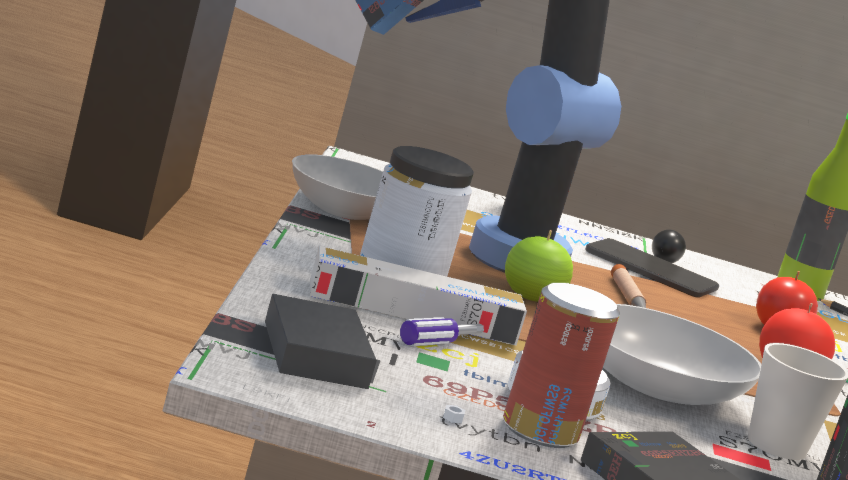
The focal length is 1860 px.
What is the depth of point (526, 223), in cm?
194.4
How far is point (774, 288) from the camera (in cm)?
198.7
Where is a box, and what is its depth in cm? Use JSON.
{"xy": [415, 294], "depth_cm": 170.4}
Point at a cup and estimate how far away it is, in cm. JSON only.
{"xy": [793, 399], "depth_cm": 161.6}
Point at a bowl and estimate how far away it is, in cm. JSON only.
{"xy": [339, 178], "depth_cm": 204.4}
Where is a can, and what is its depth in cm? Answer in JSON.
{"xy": [561, 365], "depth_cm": 148.5}
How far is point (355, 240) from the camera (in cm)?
190.6
